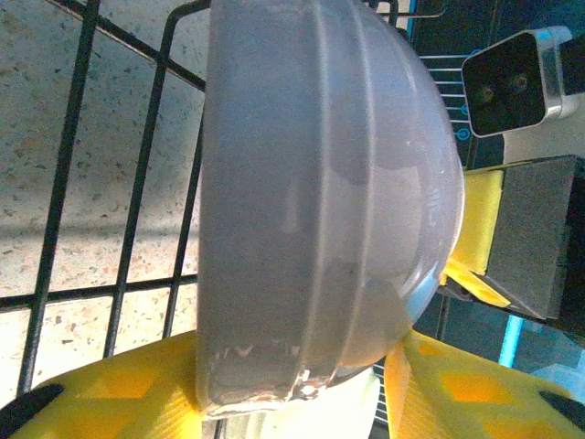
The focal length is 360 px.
Distance from camera to the lilac bowl located at x=320, y=183: does it exceed 1.7 inches?
A) No
B) Yes
B) Yes
Depth to pixel x=213, y=214, please.
A) 3.1 inches
B) 1.6 inches
C) 4.4 inches
D) 2.2 inches
D) 2.2 inches
What is the distance between the camera and pixel x=547, y=91?
A) 13.3 inches
B) 6.1 inches
B) 6.1 inches
the depth at pixel x=259, y=403?
A) 3.1 inches
B) 1.6 inches
C) 0.4 inches
D) 0.8 inches
A) 3.1 inches
Estimate the distance that separates the lilac bowl located at x=320, y=183 and pixel x=213, y=214.
A) 1.2 inches
B) 3.6 inches
C) 2.1 inches
D) 0.7 inches
D) 0.7 inches
